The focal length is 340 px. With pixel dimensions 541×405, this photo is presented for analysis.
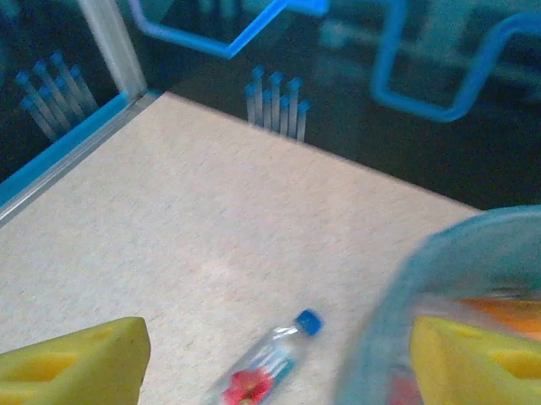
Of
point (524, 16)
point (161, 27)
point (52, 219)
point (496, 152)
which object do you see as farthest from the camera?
point (161, 27)

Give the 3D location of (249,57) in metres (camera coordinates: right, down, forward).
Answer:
(-0.036, -0.247, 0.585)

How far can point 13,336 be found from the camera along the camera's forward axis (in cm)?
46.0

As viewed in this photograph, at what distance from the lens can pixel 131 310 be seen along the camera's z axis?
47.7 cm

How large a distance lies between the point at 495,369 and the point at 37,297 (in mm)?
585

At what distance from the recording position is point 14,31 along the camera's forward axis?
1.858ft

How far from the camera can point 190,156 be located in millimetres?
653

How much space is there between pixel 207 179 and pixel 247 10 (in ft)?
0.921

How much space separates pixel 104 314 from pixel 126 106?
0.521 m

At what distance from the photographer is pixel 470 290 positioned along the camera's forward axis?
0.271 m

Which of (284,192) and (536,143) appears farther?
(284,192)

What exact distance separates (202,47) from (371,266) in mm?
481

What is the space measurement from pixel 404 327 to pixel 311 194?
16.44 inches

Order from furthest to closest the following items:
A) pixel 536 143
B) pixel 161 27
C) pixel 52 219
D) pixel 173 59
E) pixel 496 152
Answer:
pixel 173 59 > pixel 161 27 > pixel 52 219 > pixel 496 152 > pixel 536 143

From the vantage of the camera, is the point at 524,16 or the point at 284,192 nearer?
the point at 524,16

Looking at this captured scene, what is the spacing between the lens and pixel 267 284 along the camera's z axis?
0.493 metres

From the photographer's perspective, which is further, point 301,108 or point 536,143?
point 301,108

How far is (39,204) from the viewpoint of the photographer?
0.597 meters

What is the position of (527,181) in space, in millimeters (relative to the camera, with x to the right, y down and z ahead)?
(367, -30, 479)

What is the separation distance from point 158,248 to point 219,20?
0.383 m

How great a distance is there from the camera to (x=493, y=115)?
0.440 metres

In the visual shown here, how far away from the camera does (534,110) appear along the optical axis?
0.411m

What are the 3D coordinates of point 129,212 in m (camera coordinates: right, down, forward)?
(-0.239, 0.018, 0.578)
